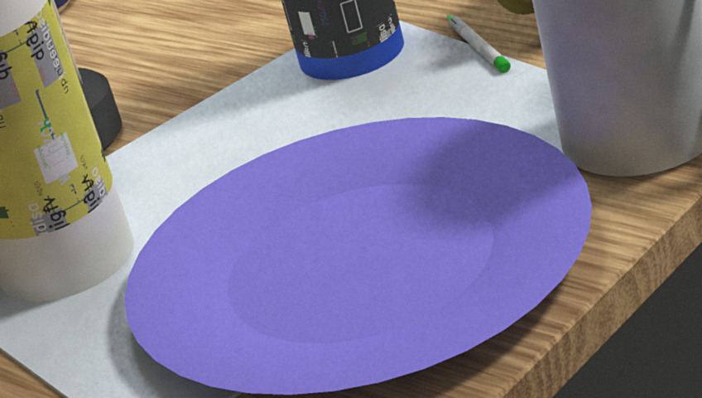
Input: Assess if the plate @ column 358, row 255 is at a larger distance from the camera than the pen @ column 479, row 44. (yes/no)
Output: No.
Input: Please report the distance between the lens and the spot at pixel column 226, row 221.
Output: 0.966 m.
Input: At what distance from the camera does the spot at pixel column 535, row 238 appear?
Output: 0.883 m.
Input: Could you estimate how far the spot at pixel column 527, row 12 is from the camera?
Output: 1.073 m.
